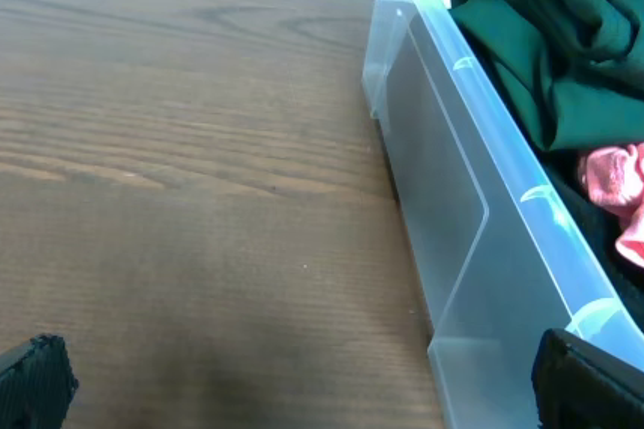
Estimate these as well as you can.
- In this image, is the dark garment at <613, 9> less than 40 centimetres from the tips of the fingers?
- Yes
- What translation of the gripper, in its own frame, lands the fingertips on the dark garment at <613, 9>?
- Right 13.7 centimetres, up 4.9 centimetres, forward 14.7 centimetres
